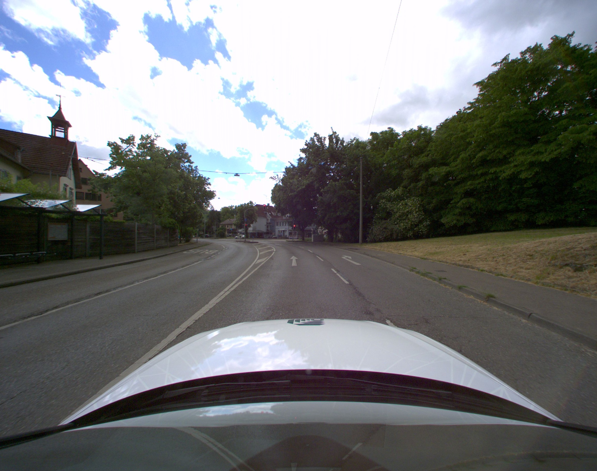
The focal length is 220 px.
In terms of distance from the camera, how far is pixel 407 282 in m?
6.88

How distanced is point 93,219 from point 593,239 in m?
20.9

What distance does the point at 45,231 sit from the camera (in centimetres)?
1038

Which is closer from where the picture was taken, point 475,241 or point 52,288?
point 52,288

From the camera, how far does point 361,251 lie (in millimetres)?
17031

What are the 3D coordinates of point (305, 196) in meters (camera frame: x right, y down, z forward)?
(0.31, -5.21, 31.00)

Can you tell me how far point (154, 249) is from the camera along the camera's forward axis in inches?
721

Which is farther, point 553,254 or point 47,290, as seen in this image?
point 553,254

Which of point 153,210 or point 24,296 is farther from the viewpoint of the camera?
point 153,210

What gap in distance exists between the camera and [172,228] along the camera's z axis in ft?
72.4

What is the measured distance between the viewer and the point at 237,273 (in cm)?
875

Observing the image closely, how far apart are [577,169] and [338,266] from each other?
1852 centimetres

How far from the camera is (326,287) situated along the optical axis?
647 centimetres

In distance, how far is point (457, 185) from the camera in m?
22.7

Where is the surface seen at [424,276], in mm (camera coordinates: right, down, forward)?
(4249, 1459, 7815)

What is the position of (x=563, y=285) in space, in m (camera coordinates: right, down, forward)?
(6.39, 1.25, 5.48)

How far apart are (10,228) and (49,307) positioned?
7.87 meters

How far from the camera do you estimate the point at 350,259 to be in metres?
12.8

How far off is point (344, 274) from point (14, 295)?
9.08 metres

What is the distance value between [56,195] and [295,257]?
11.9 metres

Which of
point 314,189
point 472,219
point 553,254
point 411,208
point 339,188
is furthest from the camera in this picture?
point 314,189

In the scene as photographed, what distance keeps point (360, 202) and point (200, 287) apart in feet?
72.0

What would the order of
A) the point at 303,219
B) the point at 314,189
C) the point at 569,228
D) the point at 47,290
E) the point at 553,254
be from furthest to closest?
the point at 303,219 → the point at 314,189 → the point at 569,228 → the point at 553,254 → the point at 47,290
